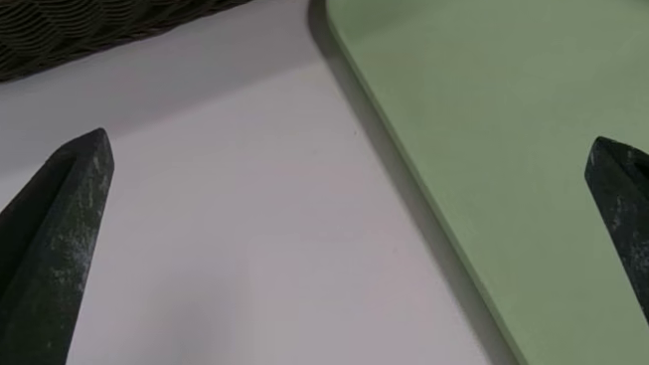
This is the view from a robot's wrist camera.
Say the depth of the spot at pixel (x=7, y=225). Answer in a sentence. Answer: The spot at pixel (x=7, y=225) is at a depth of 3.6 in.
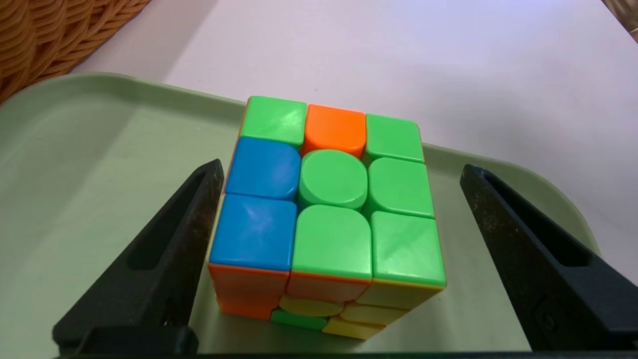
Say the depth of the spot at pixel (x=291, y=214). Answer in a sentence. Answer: The spot at pixel (x=291, y=214) is at a depth of 3.1 in.
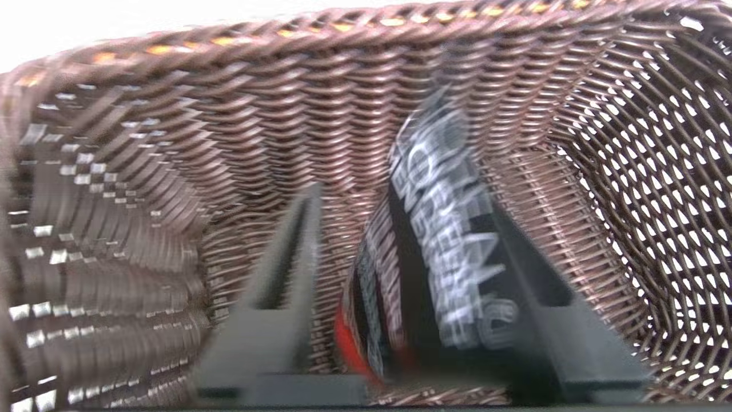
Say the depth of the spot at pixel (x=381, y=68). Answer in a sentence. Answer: The spot at pixel (x=381, y=68) is at a depth of 5.9 in.
